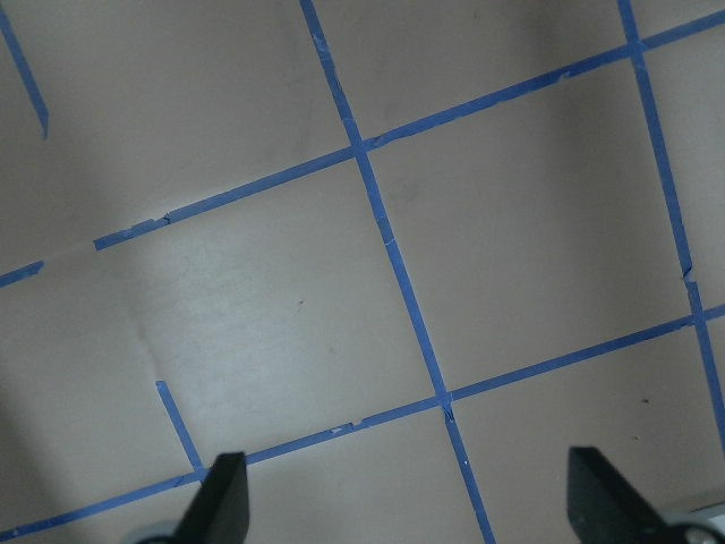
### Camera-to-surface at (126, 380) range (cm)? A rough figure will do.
50 centimetres

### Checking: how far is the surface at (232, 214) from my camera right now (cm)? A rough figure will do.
46 centimetres

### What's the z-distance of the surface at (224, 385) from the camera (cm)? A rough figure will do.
50 centimetres

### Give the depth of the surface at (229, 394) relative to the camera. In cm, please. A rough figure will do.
50 centimetres

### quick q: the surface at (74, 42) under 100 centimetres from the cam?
yes

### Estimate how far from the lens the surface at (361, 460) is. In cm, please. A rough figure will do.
51 centimetres

